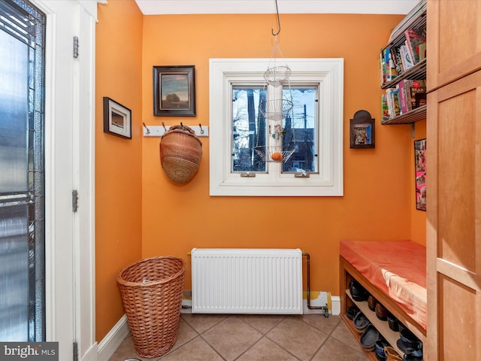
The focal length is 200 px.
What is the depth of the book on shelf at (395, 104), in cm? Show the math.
Opposite edges: (394, 89), (397, 115)
True span ≈ 22.2 cm
Span in pixels = √((397 - 394)² + (115 - 89)²) = 26 px
Distance from the camera = focal length · true span / span in pixels = 200 · 22.2 / 26 = 170.8 cm
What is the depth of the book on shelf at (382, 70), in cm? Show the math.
Opposite edges: (381, 52), (383, 84)
True span ≈ 28.6 cm
Span in pixels = √((383 - 381)² + (84 - 52)²) = 32 px
Distance from the camera = focal length · true span / span in pixels = 200 · 28.6 / 32 = 178.8 cm
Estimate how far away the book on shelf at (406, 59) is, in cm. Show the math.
Opposite edges: (404, 44), (408, 69)
True span ≈ 19.3 cm
Span in pixels = √((408 - 404)² + (69 - 44)²) = 25 px
Distance from the camera = focal length · true span / span in pixels = 200 · 19.3 / 25 = 154.4 cm
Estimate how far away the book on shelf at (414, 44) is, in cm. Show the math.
Opposite edges: (412, 28), (414, 64)
True span ≈ 26.3 cm
Span in pixels = √((414 - 412)² + (64 - 28)²) = 36 px
Distance from the camera = focal length · true span / span in pixels = 200 · 26.3 / 36 = 146.1 cm
